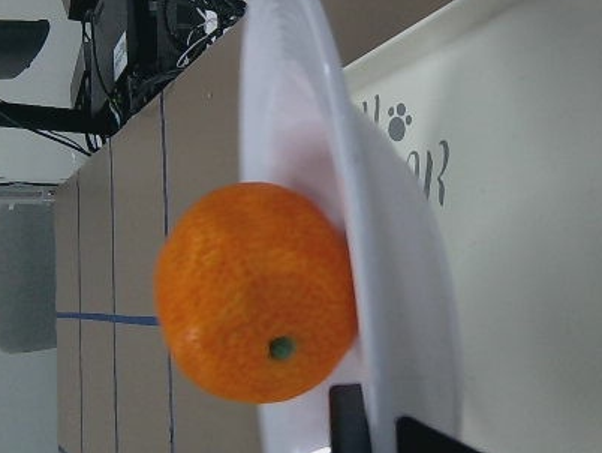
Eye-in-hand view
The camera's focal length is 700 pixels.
Looking at this photo, what's the depth of pixel (370, 218)?
=> 0.171 m
Locate the plate with one point.
=> (420, 297)
Give a pixel on the orange, and its distance along the optical axis in m.
=> (258, 291), 0.193 m
